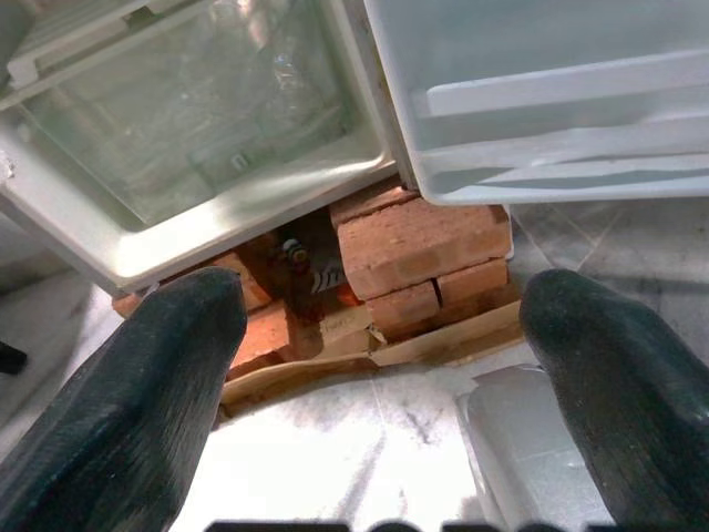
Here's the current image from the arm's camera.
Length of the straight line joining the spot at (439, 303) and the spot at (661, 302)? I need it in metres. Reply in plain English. Around 0.298m.
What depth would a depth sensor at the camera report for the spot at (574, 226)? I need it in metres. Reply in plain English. 0.701m, roughly.
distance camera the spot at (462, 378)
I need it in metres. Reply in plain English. I'd say 0.616m.
